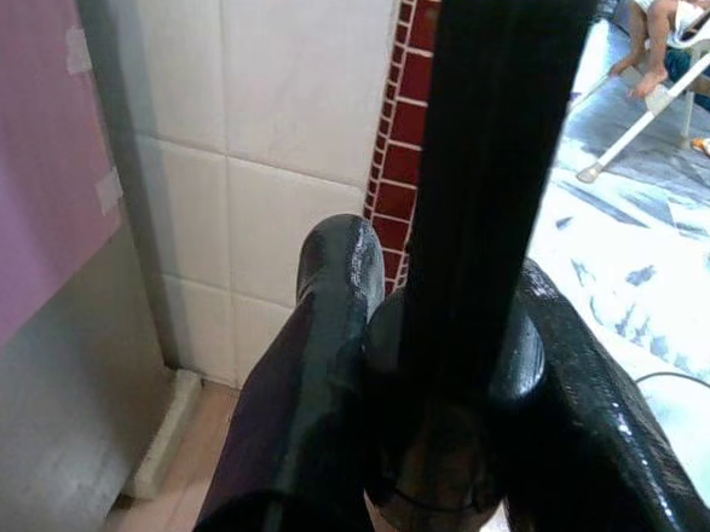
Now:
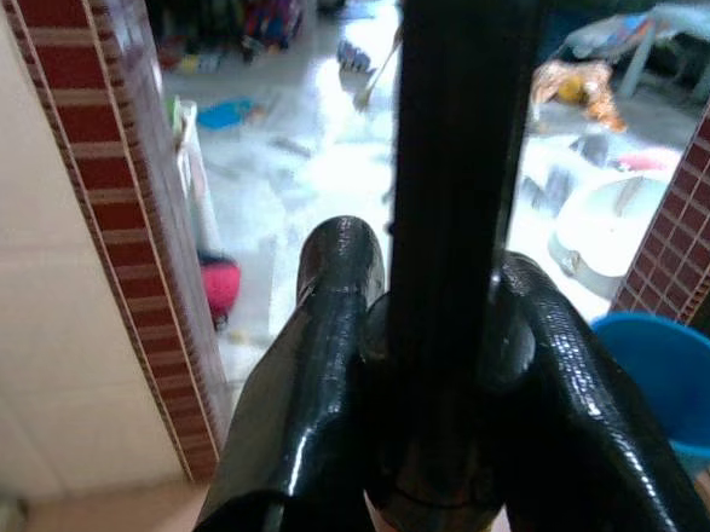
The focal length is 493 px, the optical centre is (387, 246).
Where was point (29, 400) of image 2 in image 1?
[248, 298]
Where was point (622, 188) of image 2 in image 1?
out of view
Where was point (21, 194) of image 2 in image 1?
[338, 123]
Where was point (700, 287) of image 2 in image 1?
out of view
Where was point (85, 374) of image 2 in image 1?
hidden
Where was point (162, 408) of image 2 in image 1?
hidden
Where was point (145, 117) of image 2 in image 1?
hidden
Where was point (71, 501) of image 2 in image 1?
[234, 395]
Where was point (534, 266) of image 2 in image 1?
on the gripper
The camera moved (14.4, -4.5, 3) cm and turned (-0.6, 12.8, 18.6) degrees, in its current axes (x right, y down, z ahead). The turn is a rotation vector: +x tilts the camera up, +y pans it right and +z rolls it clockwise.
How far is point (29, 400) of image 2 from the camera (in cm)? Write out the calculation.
Same point in image 1: (248, 298)
Lens distortion: small
Without the rotation = (248, 298) rotated by (0.6, -12.8, -18.6) degrees = (148, 361)
Parallax in x = 148 - 29 = 119 px
Pixels from centre = 148 - 387 = -239 px
Depth = (focal length * move right - pixels from centre * move ahead) / parallax = (493 * 14.4 - (-239) * 3) / 119 = (7099.2 - (-717)) / 119 = 7816.2 / 119 = 65.7 cm
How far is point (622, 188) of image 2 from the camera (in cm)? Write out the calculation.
Same point in image 1: out of view, so can't triangulate
Depth by eye ≈ 137.3 cm
